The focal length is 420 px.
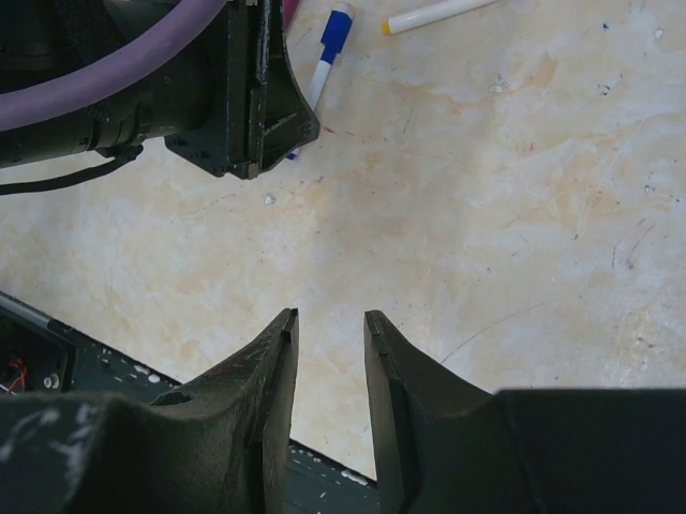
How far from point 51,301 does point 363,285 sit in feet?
1.078

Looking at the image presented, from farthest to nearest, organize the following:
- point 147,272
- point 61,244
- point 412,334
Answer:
point 61,244 > point 147,272 > point 412,334

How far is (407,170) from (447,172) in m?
0.026

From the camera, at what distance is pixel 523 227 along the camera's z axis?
24.7 centimetres

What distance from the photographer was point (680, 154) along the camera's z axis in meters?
0.218

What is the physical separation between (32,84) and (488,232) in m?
0.226

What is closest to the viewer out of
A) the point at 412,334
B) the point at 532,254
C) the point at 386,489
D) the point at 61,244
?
the point at 386,489

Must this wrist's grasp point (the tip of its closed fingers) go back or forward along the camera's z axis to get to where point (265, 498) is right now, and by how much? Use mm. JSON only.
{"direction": "back", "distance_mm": 66}

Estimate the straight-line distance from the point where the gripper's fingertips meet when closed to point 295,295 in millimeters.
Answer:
160

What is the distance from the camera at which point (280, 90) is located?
0.796ft

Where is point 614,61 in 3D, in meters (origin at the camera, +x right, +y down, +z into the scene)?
(0.150, -0.110, 0.229)

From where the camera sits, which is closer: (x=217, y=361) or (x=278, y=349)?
(x=278, y=349)

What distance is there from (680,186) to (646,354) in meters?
0.090

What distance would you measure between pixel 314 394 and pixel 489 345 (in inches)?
4.94

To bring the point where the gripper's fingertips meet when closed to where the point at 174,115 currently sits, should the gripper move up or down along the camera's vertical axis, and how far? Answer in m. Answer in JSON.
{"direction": "up", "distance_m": 0.084}

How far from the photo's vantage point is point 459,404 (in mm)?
69

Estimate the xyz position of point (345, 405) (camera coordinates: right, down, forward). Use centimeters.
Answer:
(0.2, 10.0, 28.9)

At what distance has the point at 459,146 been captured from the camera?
26.2cm

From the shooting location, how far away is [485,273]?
255 mm

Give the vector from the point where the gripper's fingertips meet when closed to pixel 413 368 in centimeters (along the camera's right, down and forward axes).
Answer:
(1.9, 0.3, -5.8)

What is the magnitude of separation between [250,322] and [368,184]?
0.137 metres

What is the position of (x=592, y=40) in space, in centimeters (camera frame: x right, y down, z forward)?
(14.1, -12.4, 23.4)

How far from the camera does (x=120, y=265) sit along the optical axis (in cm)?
37.5

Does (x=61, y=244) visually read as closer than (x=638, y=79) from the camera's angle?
No

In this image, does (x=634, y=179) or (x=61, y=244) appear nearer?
(x=634, y=179)

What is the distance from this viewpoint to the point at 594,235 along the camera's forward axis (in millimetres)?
232

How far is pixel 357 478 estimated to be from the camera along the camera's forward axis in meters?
0.285
